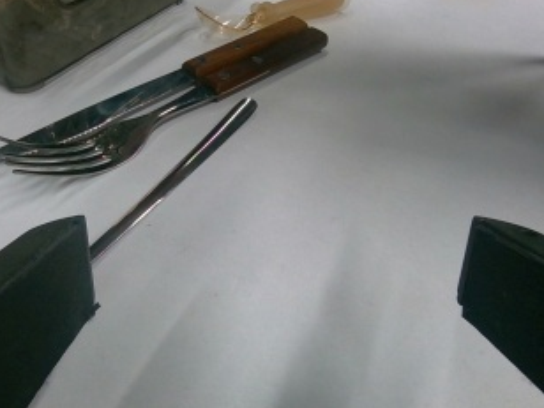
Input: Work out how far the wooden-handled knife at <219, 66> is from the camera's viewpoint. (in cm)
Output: 20.7 centimetres.
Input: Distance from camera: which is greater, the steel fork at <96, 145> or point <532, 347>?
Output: The steel fork at <96, 145>.
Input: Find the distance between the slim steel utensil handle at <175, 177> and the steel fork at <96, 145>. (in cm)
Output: 3.9 centimetres.
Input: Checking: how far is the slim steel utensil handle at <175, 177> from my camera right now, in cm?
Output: 16.3 centimetres.
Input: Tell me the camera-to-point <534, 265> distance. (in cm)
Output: 6.5 centimetres.
